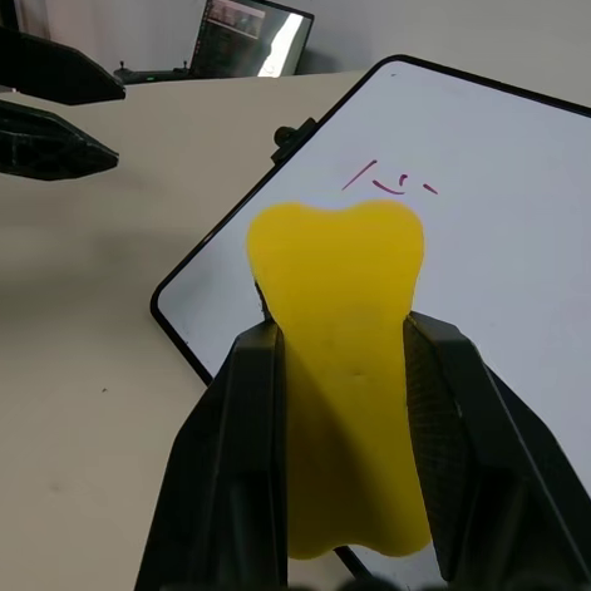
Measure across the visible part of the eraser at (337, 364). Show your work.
Real size ≈ 6.3 cm
Opposite edges: (334, 210), (342, 545)
Size in pixels = √((342 - 334)² + (545 - 210)²) = 335 px
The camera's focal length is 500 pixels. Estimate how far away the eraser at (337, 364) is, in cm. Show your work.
Depth = focal length × real size / size in pixels = 500 × 6.3 / 335 = 9.4 cm
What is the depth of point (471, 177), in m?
0.21
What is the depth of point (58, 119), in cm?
18.6
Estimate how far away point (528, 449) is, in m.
0.06
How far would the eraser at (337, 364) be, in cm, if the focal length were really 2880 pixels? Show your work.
Depth = focal length × real size / size in pixels = 2880 × 6.3 / 335 = 54.2 cm
